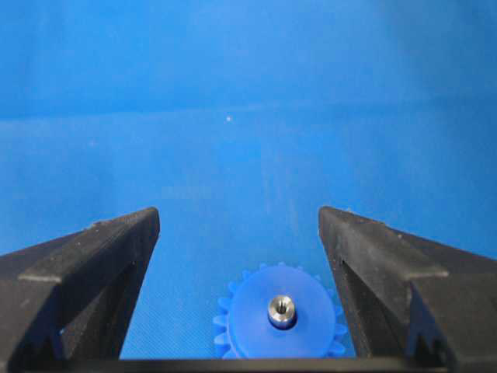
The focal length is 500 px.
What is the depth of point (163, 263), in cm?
28.3
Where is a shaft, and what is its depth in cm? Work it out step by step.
Pixel: (281, 309)
Endpoints: (282, 295), (282, 329)
Span in pixels = 329 - 295 = 34 px
Real span ~ 1.5 cm
Depth = focal length * real span / span in pixels = 500 * 1.5 / 34 = 22.1 cm
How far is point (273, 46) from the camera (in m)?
0.375
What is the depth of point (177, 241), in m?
0.291
